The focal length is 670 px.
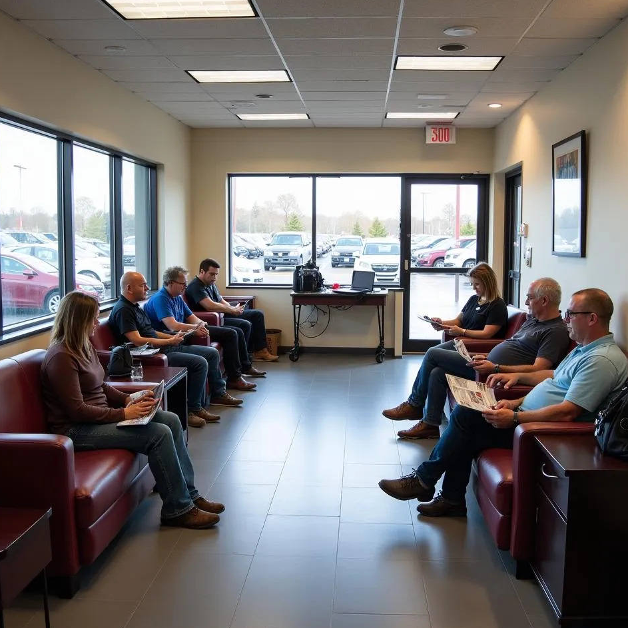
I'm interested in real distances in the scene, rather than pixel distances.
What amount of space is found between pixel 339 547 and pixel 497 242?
17.2 feet

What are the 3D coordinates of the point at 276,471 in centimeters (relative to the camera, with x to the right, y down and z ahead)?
(-23, 96, 409)

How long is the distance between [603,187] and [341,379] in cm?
334

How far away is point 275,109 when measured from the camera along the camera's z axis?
6.78 m

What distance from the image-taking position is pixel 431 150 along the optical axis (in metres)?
7.89

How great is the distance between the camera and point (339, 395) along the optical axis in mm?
6077

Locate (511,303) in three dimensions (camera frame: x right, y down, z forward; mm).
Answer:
(2198, -118, 7381)

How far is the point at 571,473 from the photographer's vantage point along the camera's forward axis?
90.8 inches

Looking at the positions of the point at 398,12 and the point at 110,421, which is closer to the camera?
the point at 110,421

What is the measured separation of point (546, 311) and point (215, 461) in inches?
89.5

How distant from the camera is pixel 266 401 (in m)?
5.83

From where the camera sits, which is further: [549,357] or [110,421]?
[549,357]

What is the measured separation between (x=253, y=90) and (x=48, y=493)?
425cm

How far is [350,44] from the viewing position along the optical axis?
4.41 meters

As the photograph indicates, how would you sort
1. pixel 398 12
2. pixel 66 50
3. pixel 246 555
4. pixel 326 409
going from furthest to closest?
pixel 326 409 → pixel 66 50 → pixel 398 12 → pixel 246 555

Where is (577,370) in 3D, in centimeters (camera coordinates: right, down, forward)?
(119, 26, 301)

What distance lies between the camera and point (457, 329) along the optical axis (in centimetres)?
535

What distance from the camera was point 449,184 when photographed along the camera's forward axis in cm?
808

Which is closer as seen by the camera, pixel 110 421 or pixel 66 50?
pixel 110 421

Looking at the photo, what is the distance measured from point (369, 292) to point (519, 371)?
381cm

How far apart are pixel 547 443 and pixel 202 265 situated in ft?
16.0

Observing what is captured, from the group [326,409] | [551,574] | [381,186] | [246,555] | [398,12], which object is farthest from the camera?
[381,186]

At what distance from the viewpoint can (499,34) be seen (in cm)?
410
